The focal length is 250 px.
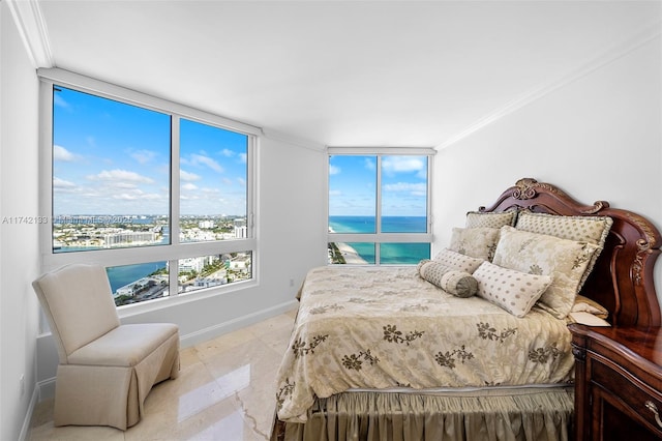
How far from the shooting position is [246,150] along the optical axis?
335cm

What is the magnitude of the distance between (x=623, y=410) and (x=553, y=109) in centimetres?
213

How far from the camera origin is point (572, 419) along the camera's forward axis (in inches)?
55.5

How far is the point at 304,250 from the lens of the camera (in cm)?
387

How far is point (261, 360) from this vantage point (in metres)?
2.38

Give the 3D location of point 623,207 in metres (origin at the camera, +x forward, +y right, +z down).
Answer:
(1.68, 1.92, -0.09)

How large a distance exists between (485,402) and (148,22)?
2.90 metres

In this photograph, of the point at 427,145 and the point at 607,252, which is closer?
the point at 607,252

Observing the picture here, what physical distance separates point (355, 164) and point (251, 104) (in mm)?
2142

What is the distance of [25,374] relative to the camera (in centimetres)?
159

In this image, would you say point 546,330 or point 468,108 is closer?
point 546,330

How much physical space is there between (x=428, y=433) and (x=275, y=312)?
2431 mm

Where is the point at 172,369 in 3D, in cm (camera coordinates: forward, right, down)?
(206, -128, 120)

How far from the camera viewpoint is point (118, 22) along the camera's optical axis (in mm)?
1495

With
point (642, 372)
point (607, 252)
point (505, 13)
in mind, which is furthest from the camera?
point (607, 252)

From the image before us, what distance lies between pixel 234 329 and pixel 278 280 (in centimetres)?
82

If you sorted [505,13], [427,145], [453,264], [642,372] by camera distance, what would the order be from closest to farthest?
1. [642,372]
2. [505,13]
3. [453,264]
4. [427,145]

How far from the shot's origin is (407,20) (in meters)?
1.46

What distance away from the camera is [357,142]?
12.7 ft

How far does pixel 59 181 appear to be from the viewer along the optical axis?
6.85 feet

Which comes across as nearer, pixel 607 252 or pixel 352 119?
pixel 607 252

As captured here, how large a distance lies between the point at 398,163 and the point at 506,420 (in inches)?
142

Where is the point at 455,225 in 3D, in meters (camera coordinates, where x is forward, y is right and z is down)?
(3.57, 1.75, 0.07)
